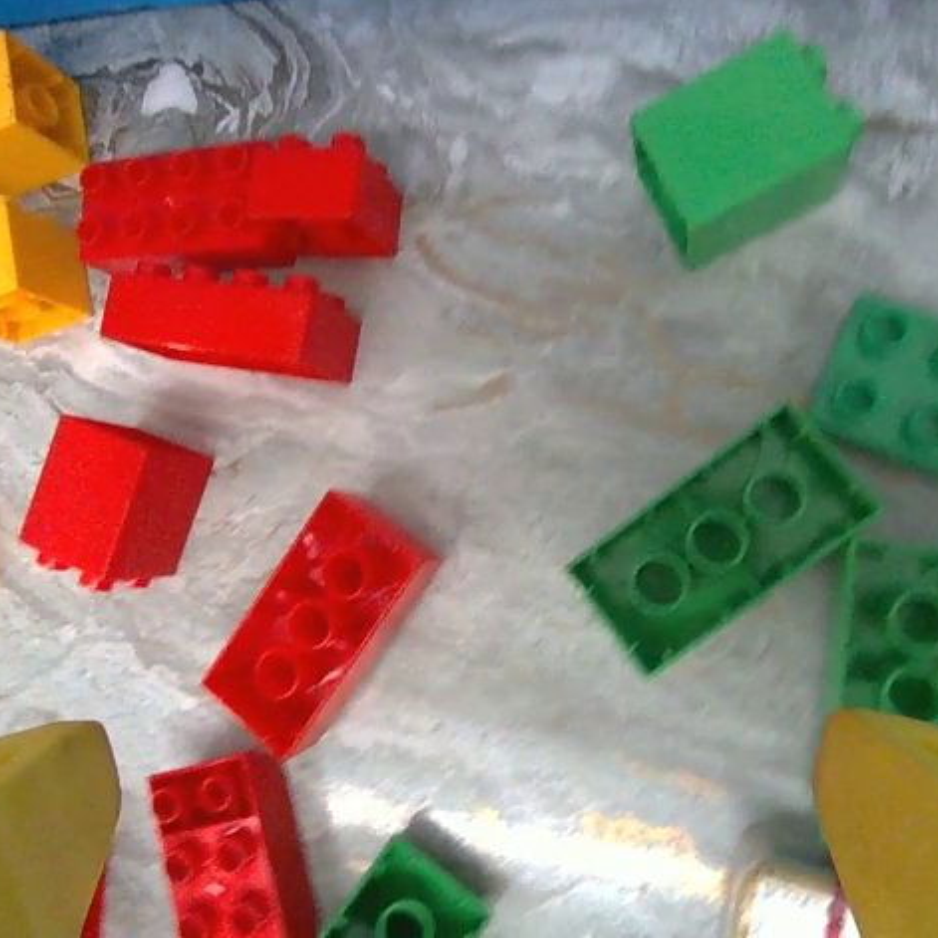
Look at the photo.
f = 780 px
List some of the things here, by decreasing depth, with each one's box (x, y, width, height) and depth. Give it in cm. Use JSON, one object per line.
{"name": "red toy brick", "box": [78, 141, 221, 130], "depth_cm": 22.3}
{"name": "red toy brick", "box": [20, 416, 193, 175], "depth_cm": 20.8}
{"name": "red toy brick", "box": [149, 751, 168, 187], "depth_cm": 20.4}
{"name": "red toy brick", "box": [203, 492, 235, 267], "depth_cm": 20.2}
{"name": "red toy brick", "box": [247, 133, 155, 124], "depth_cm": 19.8}
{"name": "red toy brick", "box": [100, 265, 260, 117], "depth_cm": 19.8}
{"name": "green toy brick", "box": [570, 404, 310, 269], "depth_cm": 17.5}
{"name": "green toy brick", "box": [631, 32, 231, 237], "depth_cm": 17.0}

